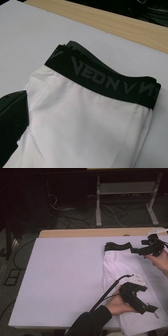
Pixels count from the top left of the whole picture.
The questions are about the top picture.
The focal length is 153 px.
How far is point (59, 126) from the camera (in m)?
0.189
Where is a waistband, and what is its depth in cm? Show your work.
Location: (104, 81)
Edge pixels: (53, 52), (156, 99)
Span in pixels = √((156 − 53)² + (99 − 52)²) = 113 px
Real span ≈ 14.7 cm
Distance from the camera = focal length × real span ÷ span in pixels = 153 × 14.7 ÷ 113 = 19.9 cm
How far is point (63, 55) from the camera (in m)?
0.201
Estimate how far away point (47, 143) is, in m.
0.179
